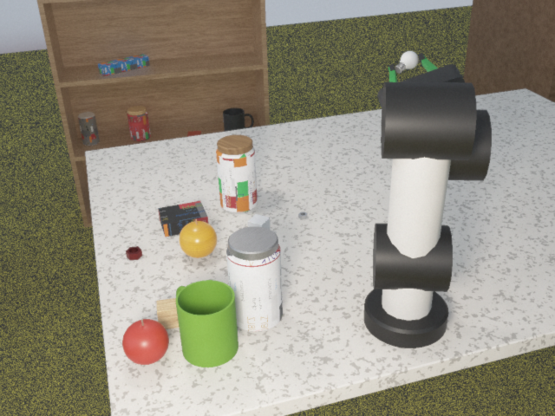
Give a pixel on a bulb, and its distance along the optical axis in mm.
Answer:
(407, 61), 1074 mm

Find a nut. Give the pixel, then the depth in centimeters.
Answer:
(133, 253), 115.5 centimeters

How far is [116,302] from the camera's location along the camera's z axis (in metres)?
1.053

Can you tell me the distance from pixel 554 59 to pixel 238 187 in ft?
4.399

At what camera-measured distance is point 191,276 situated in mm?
1110

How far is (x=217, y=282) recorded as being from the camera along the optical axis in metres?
0.934

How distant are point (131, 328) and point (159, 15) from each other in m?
1.797

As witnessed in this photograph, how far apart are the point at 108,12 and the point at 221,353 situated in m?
1.847

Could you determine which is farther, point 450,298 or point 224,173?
point 224,173

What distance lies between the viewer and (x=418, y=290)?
0.913 metres

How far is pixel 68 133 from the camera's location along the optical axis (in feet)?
7.808

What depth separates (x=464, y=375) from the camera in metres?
1.802

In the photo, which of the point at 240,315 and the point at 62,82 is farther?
the point at 62,82

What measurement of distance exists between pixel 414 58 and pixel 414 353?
1.612 feet

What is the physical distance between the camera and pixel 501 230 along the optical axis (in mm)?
1215

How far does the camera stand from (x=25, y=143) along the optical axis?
11.038 ft

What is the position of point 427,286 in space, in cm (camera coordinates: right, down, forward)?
(21.3, 11.1, 89.6)

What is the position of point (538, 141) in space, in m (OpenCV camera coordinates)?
(0.650, -0.165, 1.569)

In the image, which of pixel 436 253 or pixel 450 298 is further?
pixel 450 298
